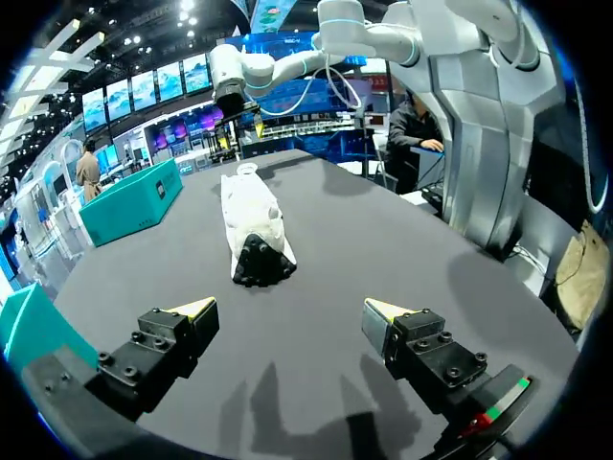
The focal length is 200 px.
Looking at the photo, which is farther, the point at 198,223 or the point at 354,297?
the point at 198,223

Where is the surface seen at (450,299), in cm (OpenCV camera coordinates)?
(18.2, 8.5, 18.5)

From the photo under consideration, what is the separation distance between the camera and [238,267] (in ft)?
0.830

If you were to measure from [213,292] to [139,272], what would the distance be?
201mm

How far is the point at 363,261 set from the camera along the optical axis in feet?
0.895

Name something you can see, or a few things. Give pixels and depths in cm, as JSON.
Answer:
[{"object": "sneaker", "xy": [252, 215], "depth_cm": 22.1}]

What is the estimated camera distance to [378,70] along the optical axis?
339.5 cm

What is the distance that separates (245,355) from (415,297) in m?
0.199

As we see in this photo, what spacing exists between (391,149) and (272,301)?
1.585m

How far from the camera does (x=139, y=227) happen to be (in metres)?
0.453

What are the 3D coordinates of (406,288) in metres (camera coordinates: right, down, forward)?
(0.131, 0.073, 0.217)

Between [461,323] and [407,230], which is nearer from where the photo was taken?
[461,323]

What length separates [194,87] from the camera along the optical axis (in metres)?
3.540

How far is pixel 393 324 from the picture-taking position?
0.066m

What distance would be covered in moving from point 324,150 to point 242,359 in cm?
290.2

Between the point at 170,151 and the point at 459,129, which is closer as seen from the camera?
the point at 459,129

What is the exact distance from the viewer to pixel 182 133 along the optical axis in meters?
4.140

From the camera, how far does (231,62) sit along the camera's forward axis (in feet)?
1.374
